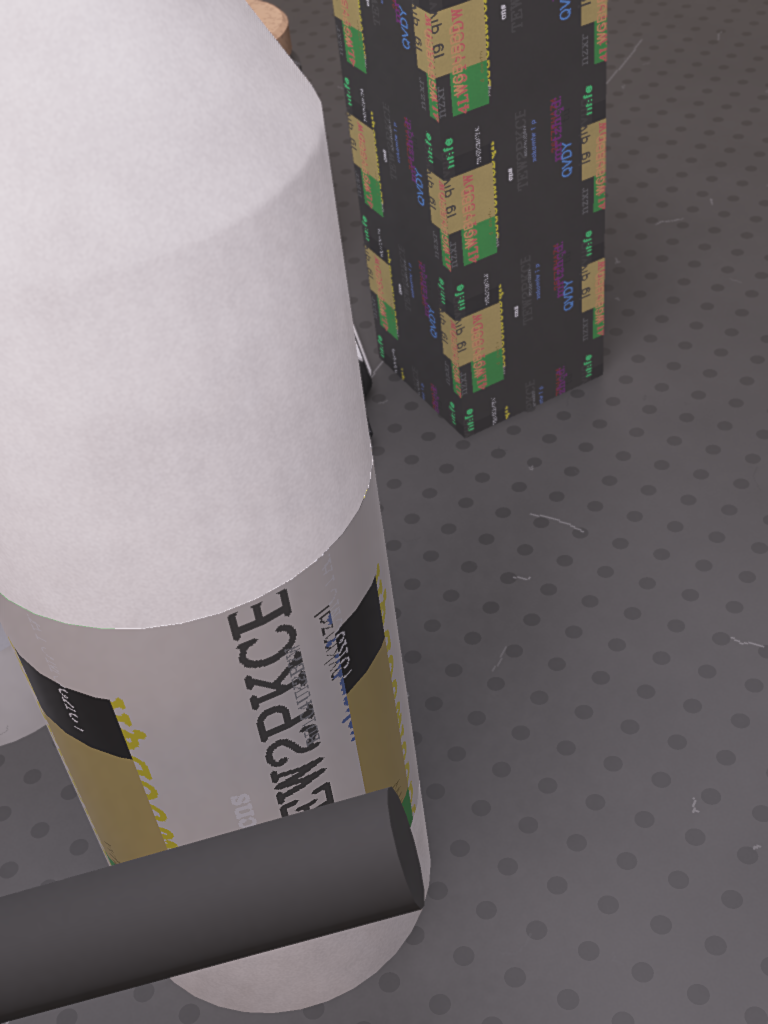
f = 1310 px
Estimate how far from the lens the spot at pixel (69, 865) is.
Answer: The spot at pixel (69, 865) is at a depth of 39.6 cm.
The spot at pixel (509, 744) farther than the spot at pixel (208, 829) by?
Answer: The front-to-back separation from the spot at pixel (208, 829) back to the spot at pixel (509, 744) is 11.6 cm.
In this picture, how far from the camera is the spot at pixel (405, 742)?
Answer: In camera coordinates, the spot at pixel (405, 742) has a depth of 33.0 cm.
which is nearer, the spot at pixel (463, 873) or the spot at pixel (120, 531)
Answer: Of the spot at pixel (463, 873) and the spot at pixel (120, 531), the lower depth value goes to the spot at pixel (120, 531).
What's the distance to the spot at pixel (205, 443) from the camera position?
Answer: The estimated depth of the spot at pixel (205, 443) from the camera is 22.5 cm.
